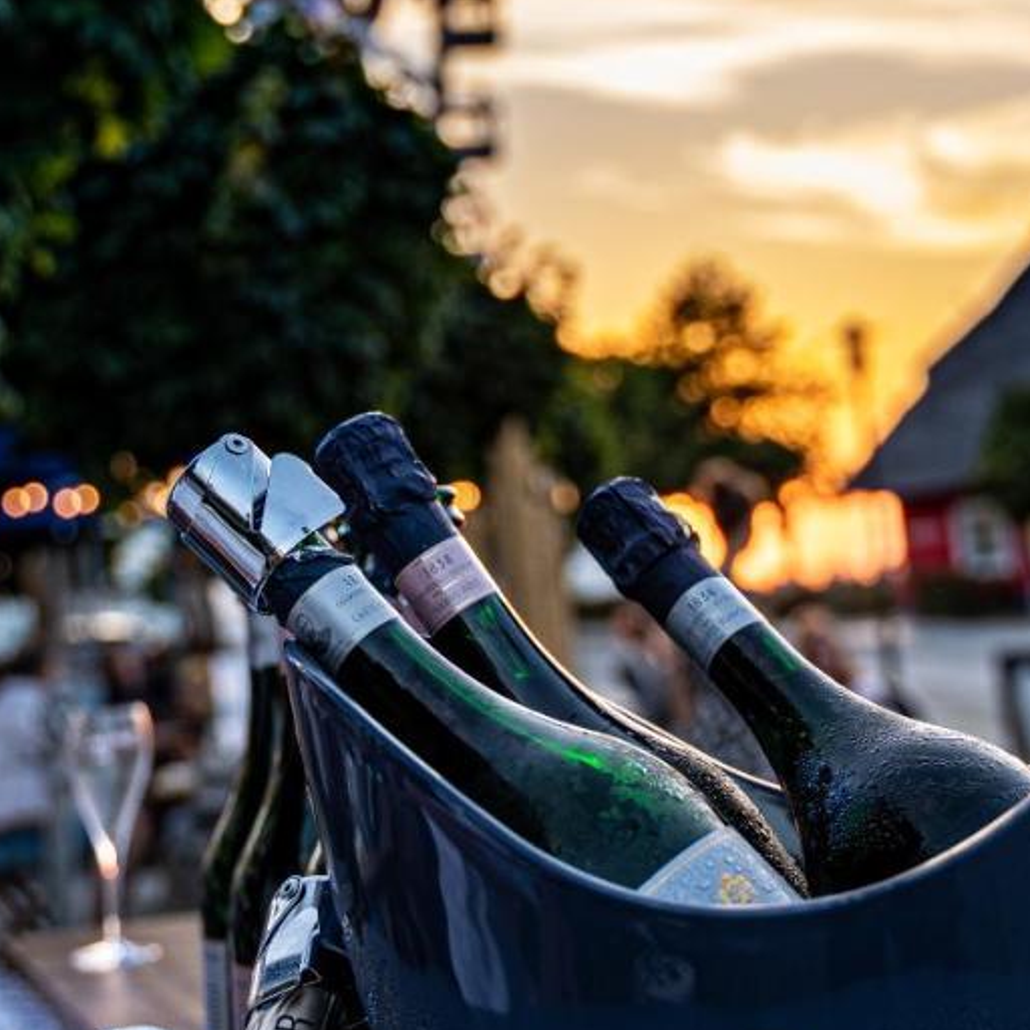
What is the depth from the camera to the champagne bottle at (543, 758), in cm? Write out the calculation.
Edge pixels: (272, 568), (794, 904)
True size across the view ≈ 19.3 cm
Size in the image = sqrt((794 - 272)^2 + (904 - 568)^2) = 621 px
Focal length ≈ 2120 px
Depth = focal length * true size / size in the image = 2120 * 19.3 / 621 = 65.9 cm
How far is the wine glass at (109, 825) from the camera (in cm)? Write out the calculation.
Edge pixels: (107, 706), (114, 973)
True size across the view ≈ 32.6 cm
Size in the image = sqrt((114 - 107)^2 + (973 - 706)^2) = 267 px
Depth = focal length * true size / size in the image = 2120 * 32.6 / 267 = 258.8 cm
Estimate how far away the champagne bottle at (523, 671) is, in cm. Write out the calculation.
Edge pixels: (336, 424), (804, 895)
True size across the view ≈ 23.3 cm
Size in the image = sqrt((804 - 336)^2 + (895 - 424)^2) = 664 px
Depth = focal length * true size / size in the image = 2120 * 23.3 / 664 = 74.4 cm
